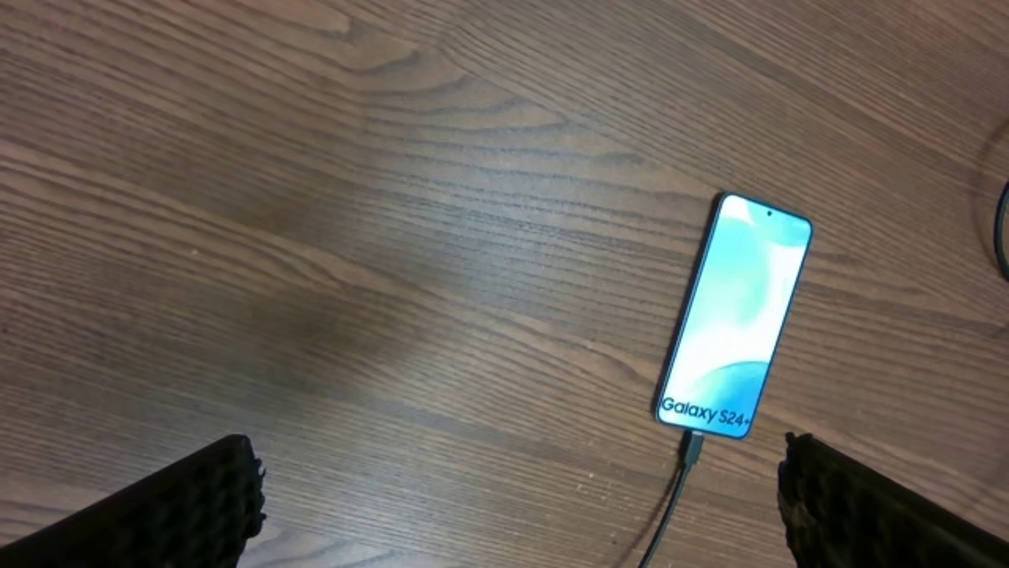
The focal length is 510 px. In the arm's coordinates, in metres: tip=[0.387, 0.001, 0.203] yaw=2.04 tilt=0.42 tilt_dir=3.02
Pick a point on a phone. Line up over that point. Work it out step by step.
Phone: at (759, 242)
Going straight down, the gripper lands at: (415, 303)
Gap right in the image ~ 0.222 m
Gap up in the image ~ 0.038 m
Image right, in the arm's axes = (cos(yaw), sin(yaw)) = (cos(2.04), sin(2.04)) = (-0.452, 0.892)
Image up, in the arm's axes = (-sin(yaw), cos(yaw)) = (-0.892, -0.452)
Move = gap right * image right + gap up * image up = 0.222 * (-0.452, 0.892) + 0.038 * (-0.892, -0.452) = (-0.134, 0.181) m
Target = tip + move = (0.387, 0.001) + (-0.134, 0.181) = (0.253, 0.182) m
Length of the move = sqrt((-0.134)**2 + 0.181**2) = 0.225 m
Lined up before the move (within 0.02 m)? 0.225 >= 0.02, so no
